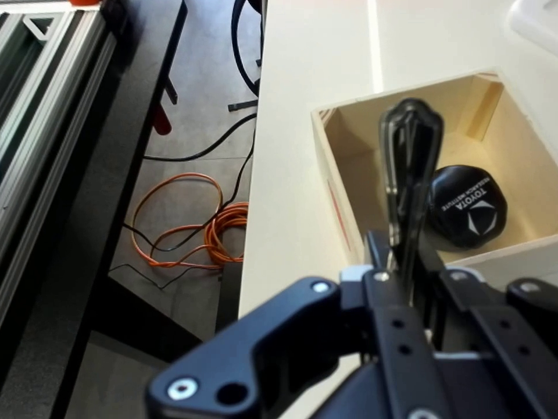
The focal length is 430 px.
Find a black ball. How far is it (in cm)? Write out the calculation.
Pixel: (467, 202)
Endpoints: (467, 166), (467, 249)
Apparent size = 249 - 166 = 83 px
Real size: about 5.1 cm
Depth = focal length * real size / apparent size = 430 * 5.1 / 83 = 26.4 cm
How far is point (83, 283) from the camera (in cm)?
30.7
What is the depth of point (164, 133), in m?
0.586
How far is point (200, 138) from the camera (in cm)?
148.3
